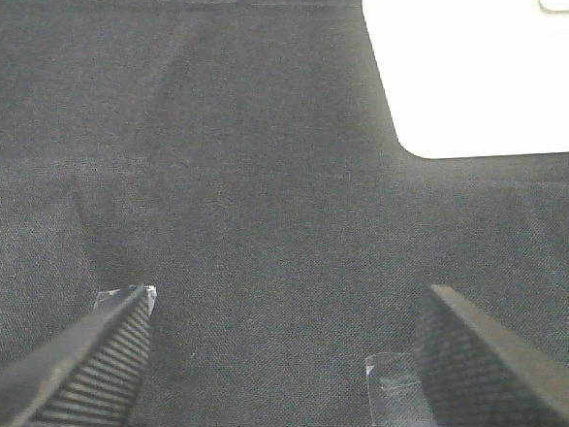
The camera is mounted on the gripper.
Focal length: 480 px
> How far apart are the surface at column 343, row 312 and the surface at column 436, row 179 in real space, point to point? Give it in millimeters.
167 millimeters.
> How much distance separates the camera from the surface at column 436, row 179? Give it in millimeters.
462 millimeters.
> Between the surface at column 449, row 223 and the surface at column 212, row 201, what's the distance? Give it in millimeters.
215 millimeters.
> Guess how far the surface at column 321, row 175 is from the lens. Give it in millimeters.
468 millimeters.
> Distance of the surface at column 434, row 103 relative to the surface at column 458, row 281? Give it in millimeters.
209 millimeters.
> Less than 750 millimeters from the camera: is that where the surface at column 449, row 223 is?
Yes.
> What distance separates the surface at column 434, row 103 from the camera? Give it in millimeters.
514 millimeters.
